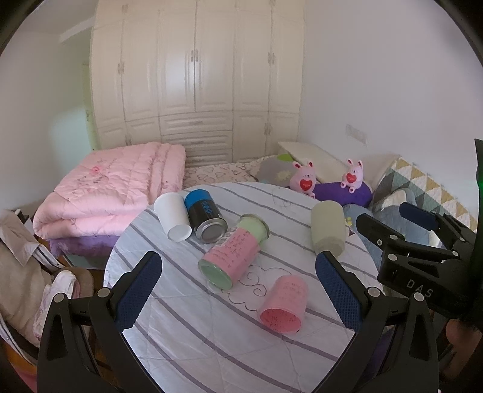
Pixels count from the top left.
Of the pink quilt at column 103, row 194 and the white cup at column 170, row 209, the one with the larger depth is the pink quilt.
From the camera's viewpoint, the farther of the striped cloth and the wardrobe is the wardrobe.
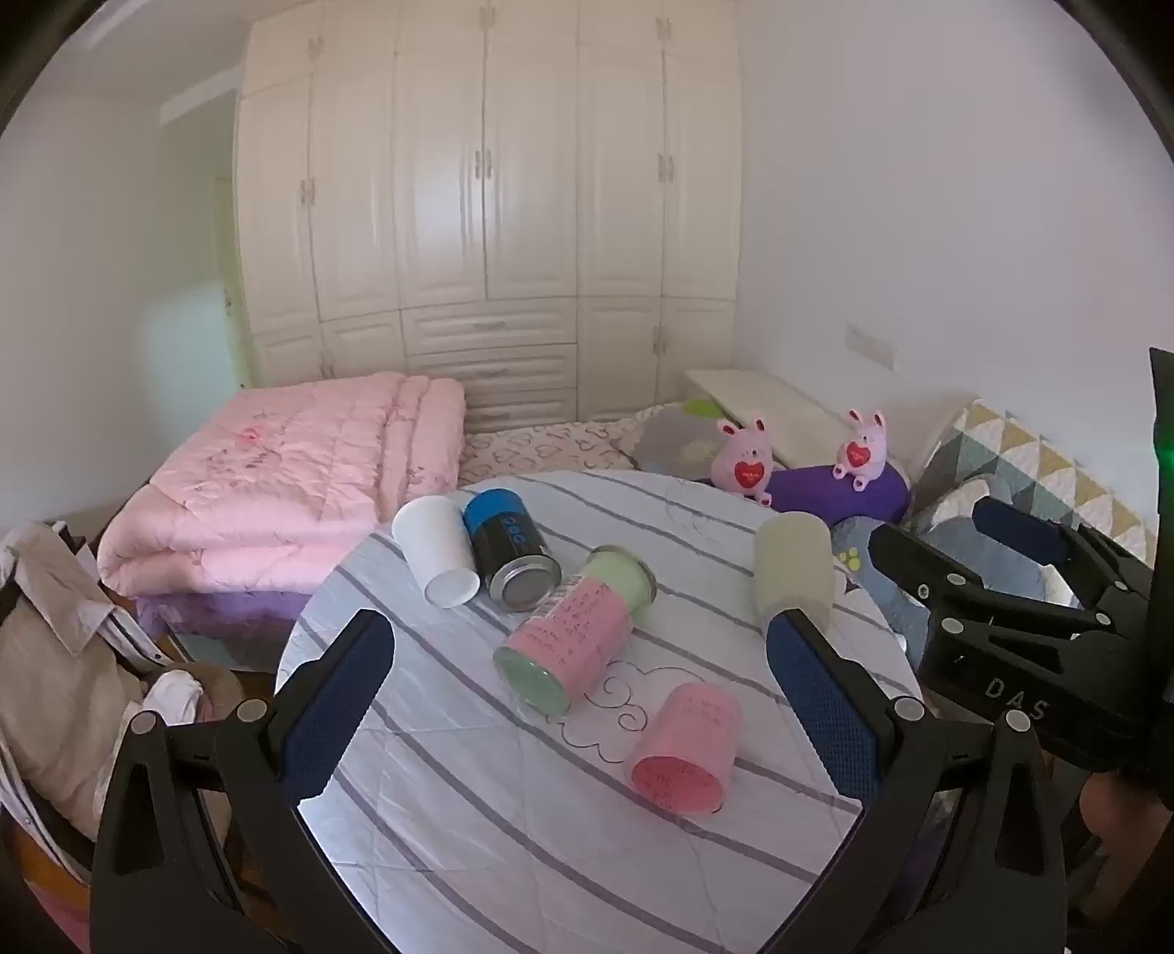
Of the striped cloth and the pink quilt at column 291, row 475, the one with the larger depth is the pink quilt.
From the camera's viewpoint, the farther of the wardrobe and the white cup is the wardrobe.
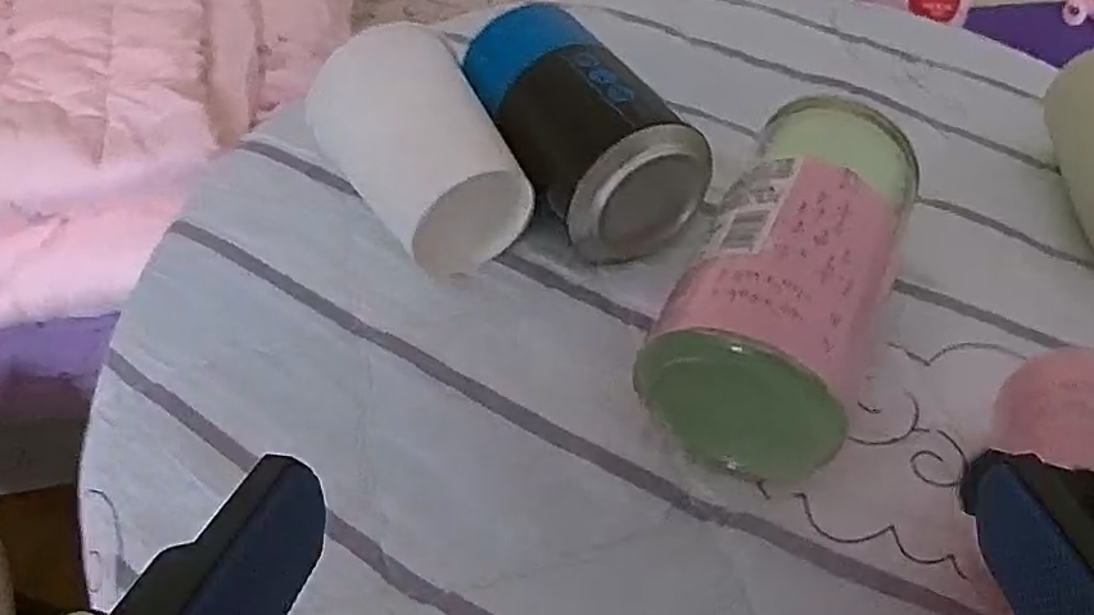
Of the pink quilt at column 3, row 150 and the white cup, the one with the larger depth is the pink quilt.
